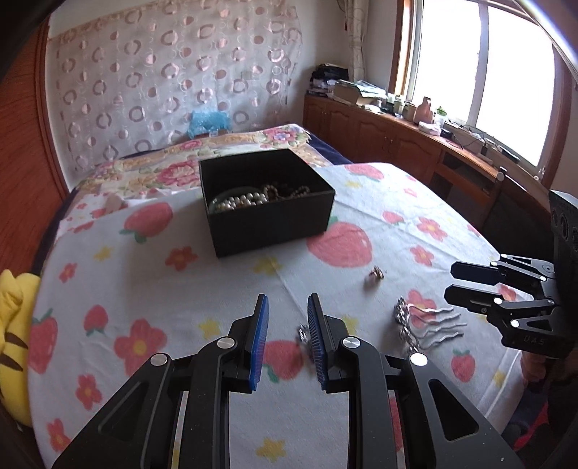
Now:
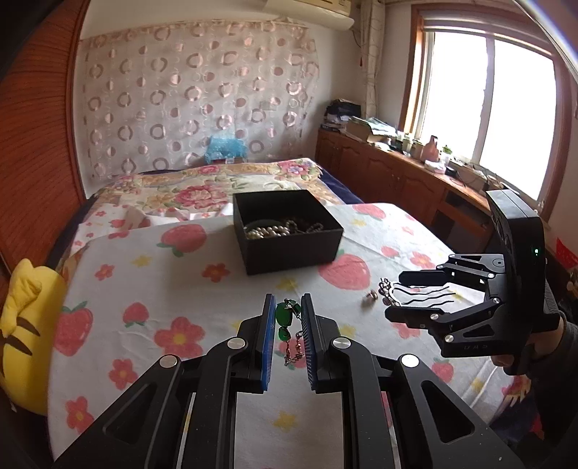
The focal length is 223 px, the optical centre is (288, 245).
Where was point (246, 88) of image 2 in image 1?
[226, 60]
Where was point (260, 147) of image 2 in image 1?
[245, 117]
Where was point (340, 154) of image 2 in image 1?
[329, 119]
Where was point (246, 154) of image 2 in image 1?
[230, 126]
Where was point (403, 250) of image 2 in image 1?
[407, 215]
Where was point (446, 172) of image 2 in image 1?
[442, 134]
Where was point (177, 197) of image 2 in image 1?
[159, 176]
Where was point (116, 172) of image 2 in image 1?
[99, 161]
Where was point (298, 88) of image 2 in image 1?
[280, 55]
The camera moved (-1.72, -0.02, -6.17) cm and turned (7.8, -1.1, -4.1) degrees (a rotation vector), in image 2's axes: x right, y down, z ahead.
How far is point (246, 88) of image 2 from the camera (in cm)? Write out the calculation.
Match in image 1: (226, 60)
Lens distortion: too large to triangulate
Depth by eye ≈ 164.7 cm
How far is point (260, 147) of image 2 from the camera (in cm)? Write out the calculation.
Match in image 1: (245, 117)
Lens distortion: too large to triangulate
Depth by eye ≈ 204.5 cm
